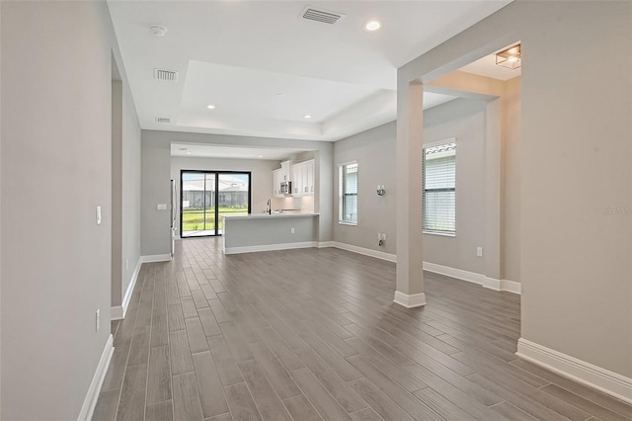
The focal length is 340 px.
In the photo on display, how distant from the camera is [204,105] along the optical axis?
6.23m

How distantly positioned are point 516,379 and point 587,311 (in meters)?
0.64

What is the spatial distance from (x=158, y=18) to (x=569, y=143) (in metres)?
3.34

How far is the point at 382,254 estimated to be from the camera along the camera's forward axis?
271 inches

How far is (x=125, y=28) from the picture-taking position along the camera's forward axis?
9.84 feet

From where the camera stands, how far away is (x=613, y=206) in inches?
82.4

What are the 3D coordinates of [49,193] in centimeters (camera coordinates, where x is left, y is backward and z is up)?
(102, -130, 7)

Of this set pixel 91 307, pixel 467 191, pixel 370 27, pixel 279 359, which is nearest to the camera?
pixel 91 307

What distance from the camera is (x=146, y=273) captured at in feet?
18.5

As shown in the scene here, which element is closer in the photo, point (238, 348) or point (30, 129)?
point (30, 129)

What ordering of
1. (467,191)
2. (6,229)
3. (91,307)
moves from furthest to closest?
(467,191) > (91,307) > (6,229)

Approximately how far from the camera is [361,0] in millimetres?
2666

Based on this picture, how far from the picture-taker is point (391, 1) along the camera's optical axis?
268cm

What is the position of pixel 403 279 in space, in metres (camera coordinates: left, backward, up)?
(-1.01, -3.92, -0.79)

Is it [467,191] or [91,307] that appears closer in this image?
[91,307]

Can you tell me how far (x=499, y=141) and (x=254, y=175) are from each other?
9002 mm

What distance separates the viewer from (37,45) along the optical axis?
3.80ft

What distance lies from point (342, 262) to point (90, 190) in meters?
5.02

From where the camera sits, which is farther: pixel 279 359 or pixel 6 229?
pixel 279 359

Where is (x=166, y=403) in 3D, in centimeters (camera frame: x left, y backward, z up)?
(89, -201, -115)

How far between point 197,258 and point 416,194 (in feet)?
16.7

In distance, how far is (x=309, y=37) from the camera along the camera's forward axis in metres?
3.22

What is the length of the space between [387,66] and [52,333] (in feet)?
12.7
